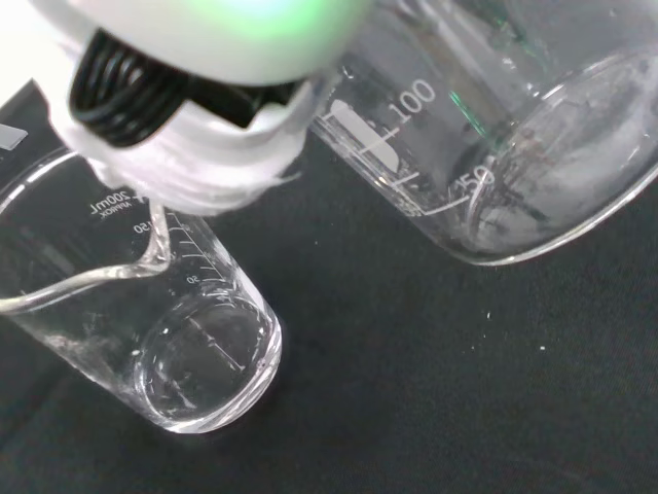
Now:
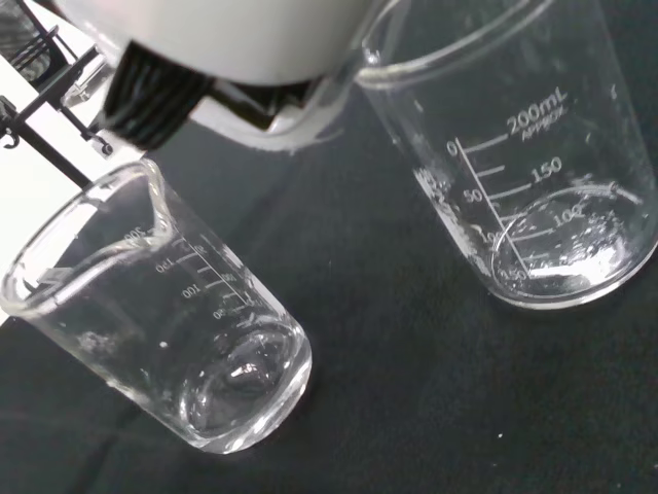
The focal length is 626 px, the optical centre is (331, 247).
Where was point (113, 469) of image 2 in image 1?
[63, 404]
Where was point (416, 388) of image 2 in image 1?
[385, 421]
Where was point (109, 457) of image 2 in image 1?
[59, 388]
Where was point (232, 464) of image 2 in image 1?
[188, 443]
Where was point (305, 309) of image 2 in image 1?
[283, 282]
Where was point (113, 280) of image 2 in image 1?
[92, 290]
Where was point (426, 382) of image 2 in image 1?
[395, 418]
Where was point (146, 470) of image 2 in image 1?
[97, 418]
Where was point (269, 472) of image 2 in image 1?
[224, 466]
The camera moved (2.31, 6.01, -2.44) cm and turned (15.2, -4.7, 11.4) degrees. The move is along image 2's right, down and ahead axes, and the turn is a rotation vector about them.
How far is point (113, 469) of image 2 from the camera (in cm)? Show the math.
Same point in image 1: (63, 404)
Lens distortion: small
Without the rotation = (63, 404) rotated by (-15.2, 4.7, -11.4) degrees = (150, 641)
Disparity in y = 641 − 469 = 172 px
Pixels from centre = 641 − 247 = 394 px
Depth = (focal length × move down − pixels from centre × move ahead) ÷ disparity = (626 × 6.01 − 394 × (-2.44)) ÷ 172 = (3762.26 − (-961.36)) ÷ 172 = 4723.62 ÷ 172 = 27.5 cm
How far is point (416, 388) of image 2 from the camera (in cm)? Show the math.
Same point in image 1: (385, 421)
Lens distortion: small
Without the rotation = (385, 421) rotated by (-15.2, 4.7, -11.4) degrees = (503, 600)
Disparity in y = 600 − 388 = 212 px
Pixels from centre = 600 − 247 = 353 px
Depth = (focal length × move down − pixels from centre × move ahead) ÷ disparity = (626 × 6.01 − 353 × (-2.44)) ÷ 212 = (3762.26 − (-861.32)) ÷ 212 = 4623.58 ÷ 212 = 21.8 cm
